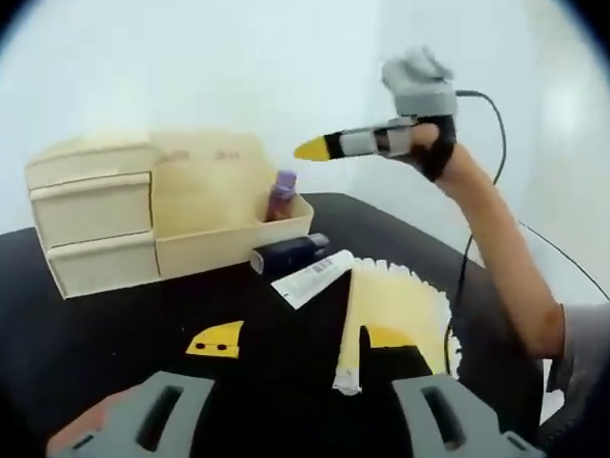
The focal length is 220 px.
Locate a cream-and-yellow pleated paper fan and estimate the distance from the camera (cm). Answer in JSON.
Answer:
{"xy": [393, 320], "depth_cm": 21.3}

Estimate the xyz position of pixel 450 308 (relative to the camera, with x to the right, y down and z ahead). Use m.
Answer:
(0.219, 0.119, 0.261)

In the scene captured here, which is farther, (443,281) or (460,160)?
(443,281)

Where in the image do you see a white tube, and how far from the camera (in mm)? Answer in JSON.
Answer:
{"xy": [313, 278], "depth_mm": 253}

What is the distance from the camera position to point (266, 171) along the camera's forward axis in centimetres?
37.4

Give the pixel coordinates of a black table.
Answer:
(87, 330)

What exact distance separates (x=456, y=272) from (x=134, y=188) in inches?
20.87

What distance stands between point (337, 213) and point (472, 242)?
0.373 metres

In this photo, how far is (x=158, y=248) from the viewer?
184mm

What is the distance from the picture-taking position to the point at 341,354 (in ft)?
0.572

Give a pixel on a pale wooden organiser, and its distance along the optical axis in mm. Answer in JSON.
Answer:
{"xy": [118, 221], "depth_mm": 146}

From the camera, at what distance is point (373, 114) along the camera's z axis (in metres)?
0.575

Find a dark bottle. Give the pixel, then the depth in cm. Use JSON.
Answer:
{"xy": [289, 253], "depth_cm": 27.2}

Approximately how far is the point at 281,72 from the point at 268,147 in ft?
0.586

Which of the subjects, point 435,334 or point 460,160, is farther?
point 435,334

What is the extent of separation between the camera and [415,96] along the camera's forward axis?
0.148 m

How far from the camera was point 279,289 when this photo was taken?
0.239 meters

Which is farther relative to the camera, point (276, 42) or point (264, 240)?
point (276, 42)

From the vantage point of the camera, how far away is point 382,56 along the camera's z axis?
486 millimetres

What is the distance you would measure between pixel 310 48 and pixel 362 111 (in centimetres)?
26.8

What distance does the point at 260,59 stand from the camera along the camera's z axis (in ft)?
1.118

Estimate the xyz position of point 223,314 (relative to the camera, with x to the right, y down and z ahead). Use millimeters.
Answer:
(-77, 82, 189)
